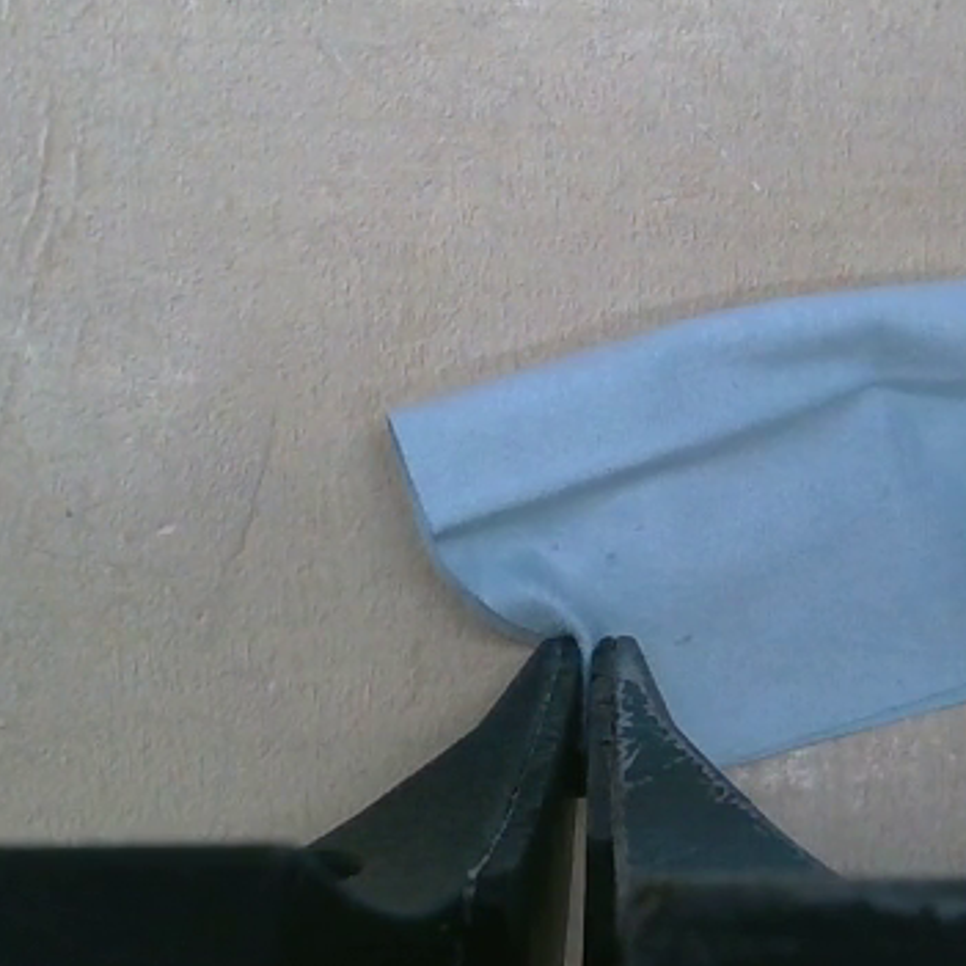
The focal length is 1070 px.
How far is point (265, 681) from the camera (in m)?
0.144
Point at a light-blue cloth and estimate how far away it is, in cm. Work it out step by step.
Pixel: (868, 507)
Edge pixels: (812, 298), (924, 709)
Size in pixels = sqrt((924 - 812)^2 + (709 - 298)^2) = 426 px
True size ≈ 6.6 cm
Distance from the camera = focal length * true size / size in pixels = 1070 * 6.6 / 426 = 16.6 cm
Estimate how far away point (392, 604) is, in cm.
14.7
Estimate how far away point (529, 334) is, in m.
0.150
